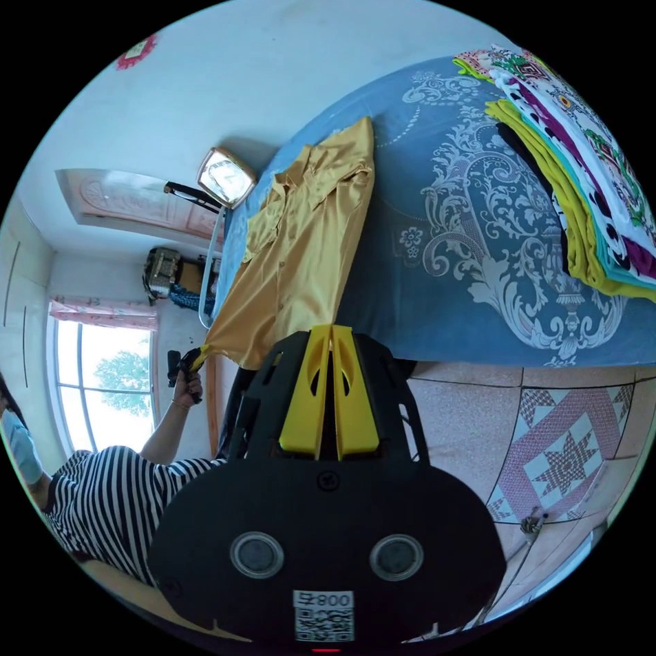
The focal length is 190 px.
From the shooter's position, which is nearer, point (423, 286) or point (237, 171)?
point (423, 286)

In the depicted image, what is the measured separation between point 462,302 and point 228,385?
2.736 m

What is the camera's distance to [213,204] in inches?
42.13

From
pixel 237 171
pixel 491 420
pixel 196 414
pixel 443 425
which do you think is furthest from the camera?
pixel 196 414

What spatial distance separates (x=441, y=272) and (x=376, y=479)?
25.1cm

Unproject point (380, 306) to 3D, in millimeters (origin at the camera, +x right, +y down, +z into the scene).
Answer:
(78, -32, 281)

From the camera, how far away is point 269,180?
71.0cm

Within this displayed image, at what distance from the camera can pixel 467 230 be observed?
19.6cm

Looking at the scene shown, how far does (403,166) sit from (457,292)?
26.4 cm

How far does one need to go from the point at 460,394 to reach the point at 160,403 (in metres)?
3.444

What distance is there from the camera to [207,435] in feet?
8.328

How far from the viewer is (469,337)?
197 mm

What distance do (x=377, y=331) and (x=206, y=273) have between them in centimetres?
107.8

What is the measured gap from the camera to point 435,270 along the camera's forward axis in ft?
0.747

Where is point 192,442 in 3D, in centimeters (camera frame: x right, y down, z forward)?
(-219.5, 182.3, 233.4)

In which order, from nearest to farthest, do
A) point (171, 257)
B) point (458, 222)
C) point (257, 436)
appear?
point (257, 436) < point (458, 222) < point (171, 257)

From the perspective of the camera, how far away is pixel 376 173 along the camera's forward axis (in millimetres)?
310

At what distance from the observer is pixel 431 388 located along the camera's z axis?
2.128ft

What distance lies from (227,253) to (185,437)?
9.933 feet

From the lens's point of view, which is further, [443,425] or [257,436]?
[443,425]

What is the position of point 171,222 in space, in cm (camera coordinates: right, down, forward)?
(-152.1, -103.3, 135.4)

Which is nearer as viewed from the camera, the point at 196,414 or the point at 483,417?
the point at 483,417

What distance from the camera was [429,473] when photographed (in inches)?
1.71
